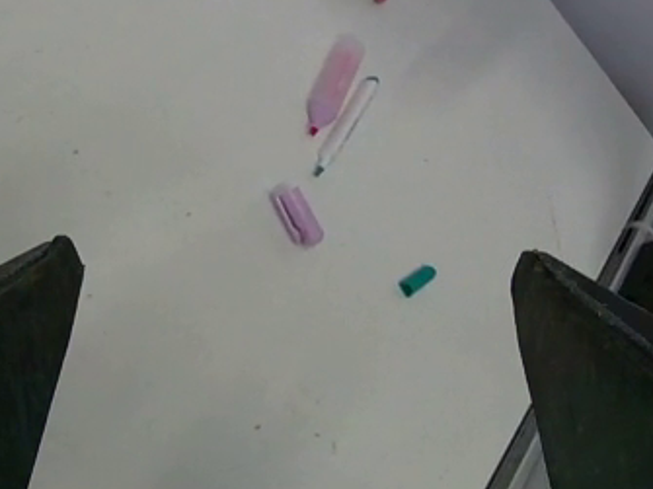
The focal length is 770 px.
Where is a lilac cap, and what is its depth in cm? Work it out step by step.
Pixel: (299, 219)
Edge pixels: (281, 185), (311, 244)
Size in pixels = √((311 - 281)² + (244 - 185)²) = 66 px
Actual size ≈ 4.7 cm
Distance from the camera = focal length · actual size / size in pixels = 770 · 4.7 / 66 = 54.8 cm
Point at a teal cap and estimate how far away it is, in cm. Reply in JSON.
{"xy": [425, 275], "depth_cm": 57.0}
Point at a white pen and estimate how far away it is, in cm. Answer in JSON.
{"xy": [369, 86], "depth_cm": 61.5}
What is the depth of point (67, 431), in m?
0.397
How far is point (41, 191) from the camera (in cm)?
43.7
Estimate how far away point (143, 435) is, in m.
0.418
